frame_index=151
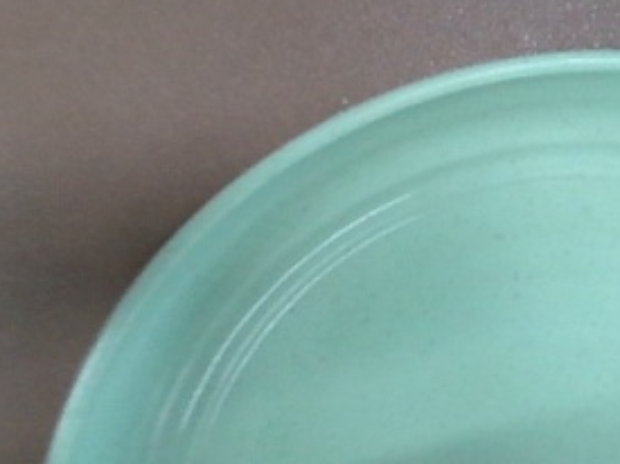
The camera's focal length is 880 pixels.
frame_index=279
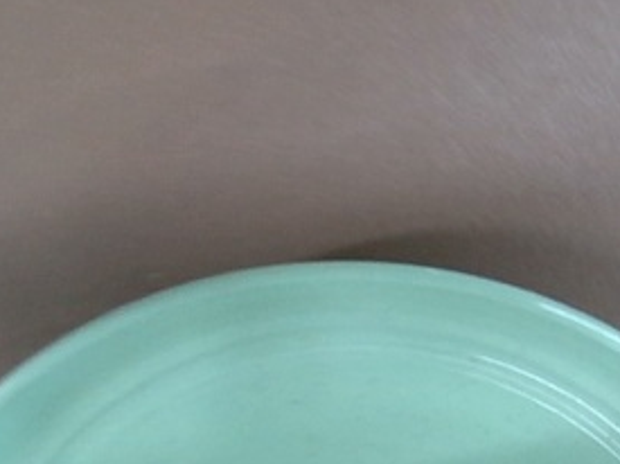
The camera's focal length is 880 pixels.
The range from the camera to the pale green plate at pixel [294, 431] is 17.9cm.
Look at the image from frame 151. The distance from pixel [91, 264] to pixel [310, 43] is 5.9cm.
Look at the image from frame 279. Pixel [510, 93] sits 17.3cm from the camera.
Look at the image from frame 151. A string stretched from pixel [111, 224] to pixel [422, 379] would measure 6.6cm.
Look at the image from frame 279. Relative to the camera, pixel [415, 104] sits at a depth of 17.6cm.
